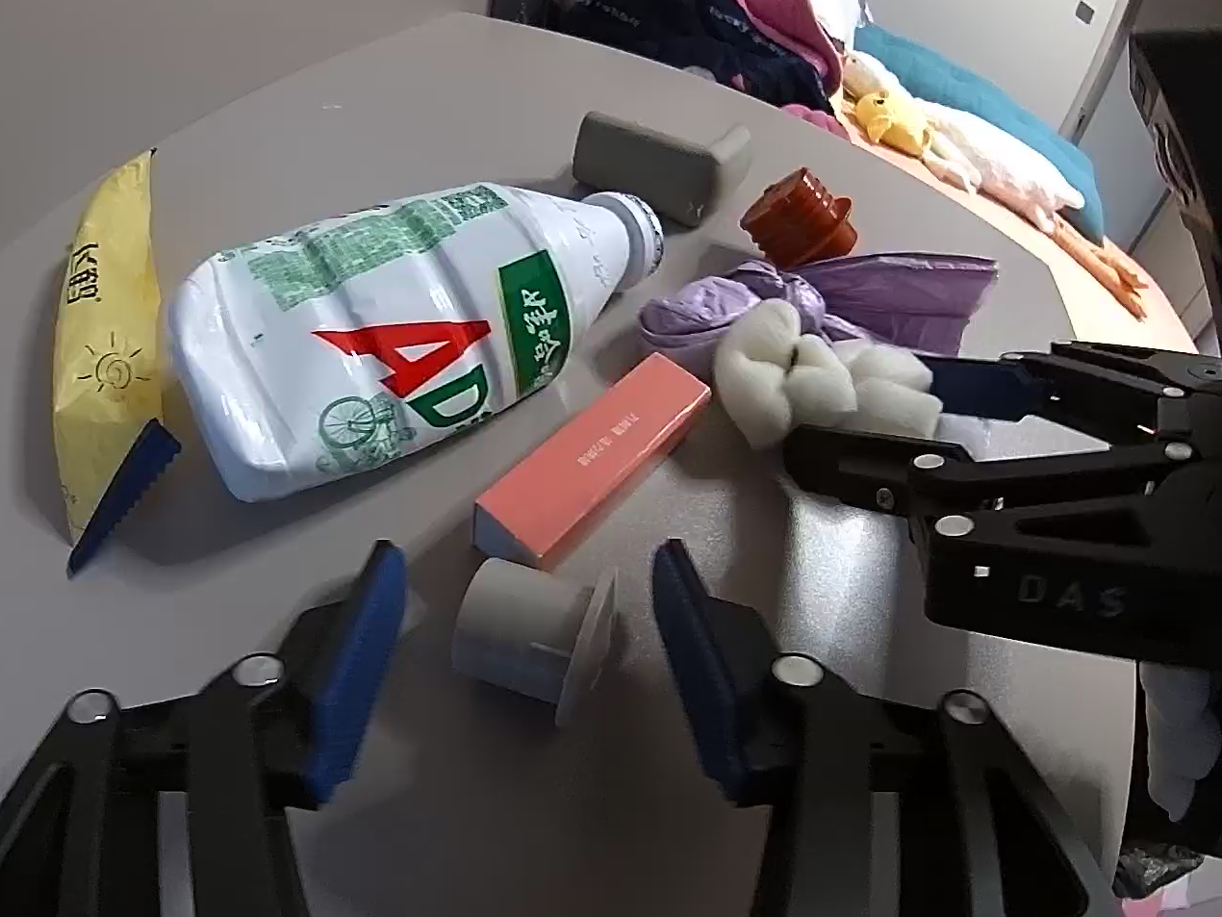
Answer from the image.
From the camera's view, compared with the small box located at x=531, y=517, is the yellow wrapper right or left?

left

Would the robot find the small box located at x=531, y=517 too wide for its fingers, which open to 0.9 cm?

yes

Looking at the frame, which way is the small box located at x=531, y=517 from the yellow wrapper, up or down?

down

